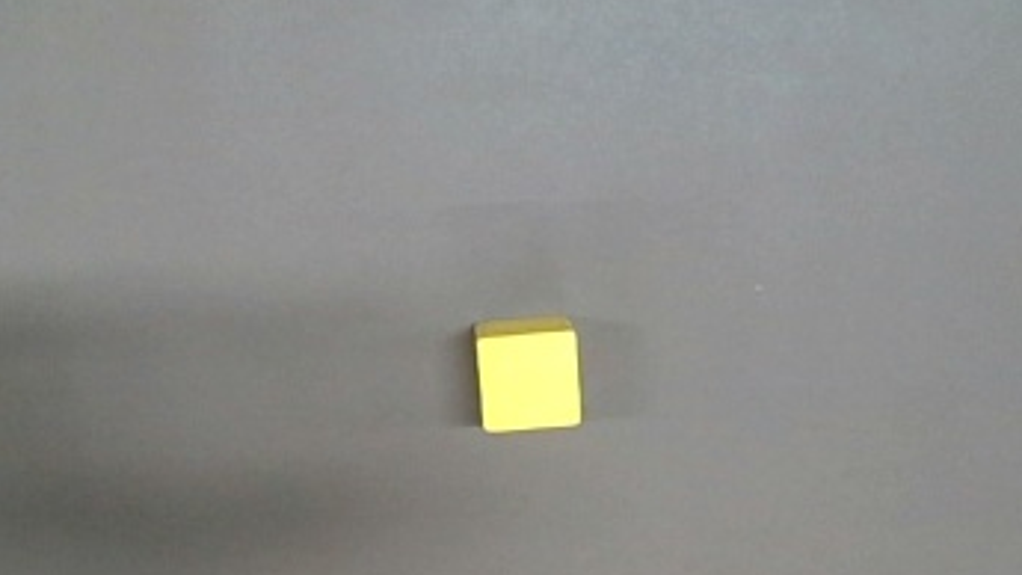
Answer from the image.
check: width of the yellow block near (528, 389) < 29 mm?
No.
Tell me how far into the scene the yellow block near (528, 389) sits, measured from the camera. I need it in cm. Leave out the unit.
57.5
